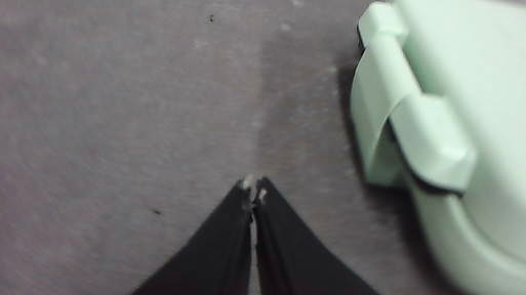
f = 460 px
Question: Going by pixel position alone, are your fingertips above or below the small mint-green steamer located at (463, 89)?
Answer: below

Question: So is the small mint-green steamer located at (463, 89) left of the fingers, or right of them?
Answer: right

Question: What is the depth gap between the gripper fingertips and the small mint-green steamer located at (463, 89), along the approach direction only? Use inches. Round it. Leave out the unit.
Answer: 5

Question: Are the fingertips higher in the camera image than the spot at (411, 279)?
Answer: yes

